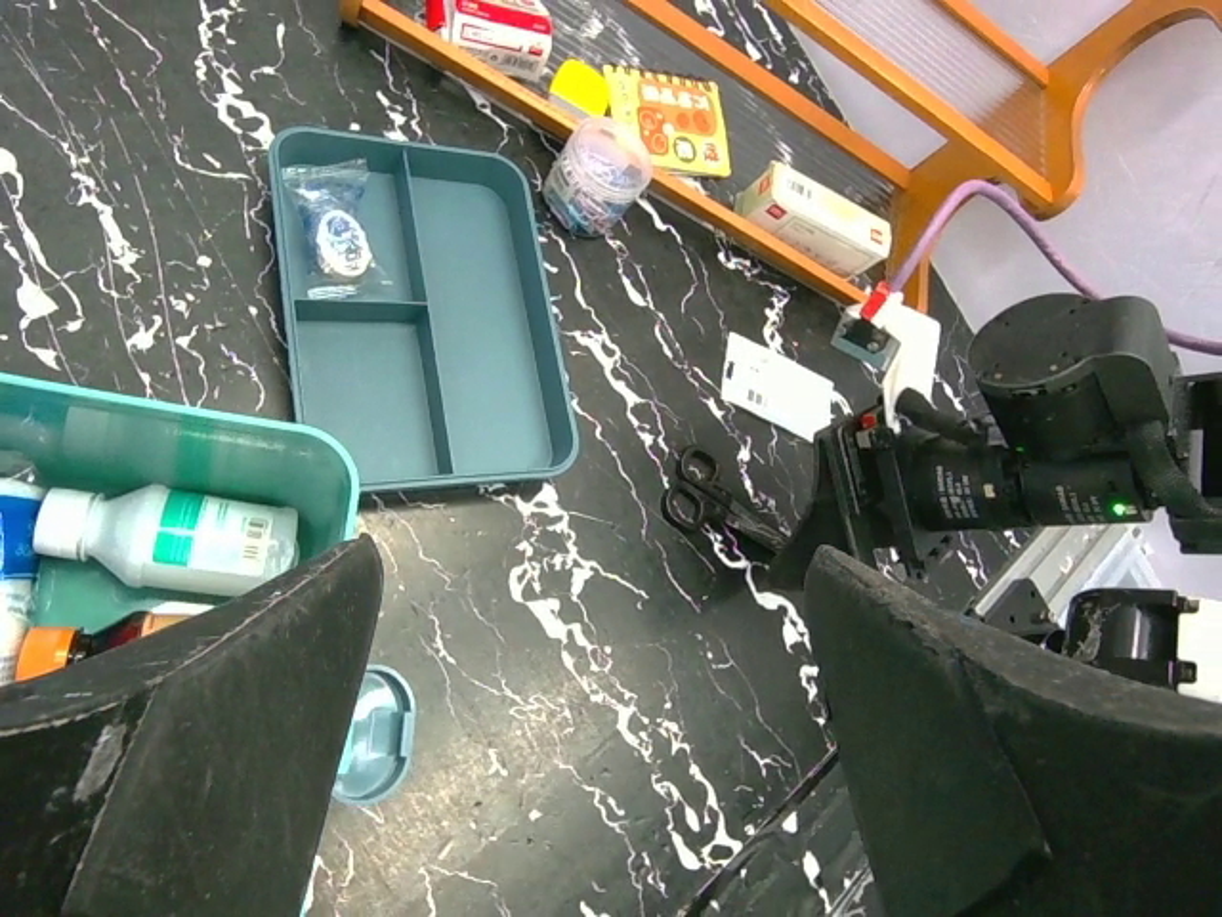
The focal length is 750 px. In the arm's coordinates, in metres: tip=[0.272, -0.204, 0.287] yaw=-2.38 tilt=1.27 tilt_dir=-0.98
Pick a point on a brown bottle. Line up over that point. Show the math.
Brown bottle: pixel (48, 648)
Spot straight below the gripper: (336, 666)
Offset right in the image ≈ -0.117 m
Offset up in the image ≈ -0.003 m
Image right, in the arm's axes = (cos(yaw), sin(yaw)) = (cos(-2.38), sin(-2.38)) = (-0.724, -0.690)
Image up, in the arm's axes = (-sin(yaw), cos(yaw)) = (0.690, -0.724)
Move = offset right · image right + offset up · image up = -0.117 · (-0.724, -0.690) + (-0.003) · (0.690, -0.724) = (0.083, 0.083) m
New position = tip + move = (0.272, -0.204) + (0.083, 0.083) = (0.355, -0.121) m
Distance to move = √(0.083² + 0.083²) = 0.117 m
Lined up before the move (within 0.02 m)? 0.117 ≥ 0.02, so no
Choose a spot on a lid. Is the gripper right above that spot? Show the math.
Lid: pixel (375, 759)
Spot straight below the gripper: (336, 666)
Offset right in the image ≈ 0.000 m
Offset up in the image ≈ -0.042 m
Image right, in the arm's axes = (cos(yaw), sin(yaw)) = (cos(-2.38), sin(-2.38)) = (-0.724, -0.690)
Image up, in the arm's axes = (-sin(yaw), cos(yaw)) = (0.690, -0.724)
Move = offset right · image right + offset up · image up = 0.000 · (-0.724, -0.690) + (-0.042) · (0.690, -0.724) = (-0.029, 0.030) m
New position = tip + move = (0.272, -0.204) + (-0.029, 0.030) = (0.243, -0.174) m
Distance to move = √((-0.029)² + 0.030²) = 0.042 m
Lined up (within 0.02 m)? 0.042 ≥ 0.02, so no
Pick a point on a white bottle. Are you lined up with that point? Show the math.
White bottle: pixel (159, 535)
Spot straight below the gripper: (336, 666)
Offset right in the image ≈ -0.087 m
Offset up in the image ≈ 0.045 m
Image right, in the arm's axes = (cos(yaw), sin(yaw)) = (cos(-2.38), sin(-2.38)) = (-0.724, -0.690)
Image up, in the arm's axes = (-sin(yaw), cos(yaw)) = (0.690, -0.724)
Move = offset right · image right + offset up · image up = -0.087 · (-0.724, -0.690) + 0.045 · (0.690, -0.724) = (0.094, 0.027) m
New position = tip + move = (0.272, -0.204) + (0.094, 0.027) = (0.366, -0.177) m
Distance to move = √(0.094² + 0.027²) = 0.098 m
Lined up (within 0.02 m)? 0.098 ≥ 0.02, so no
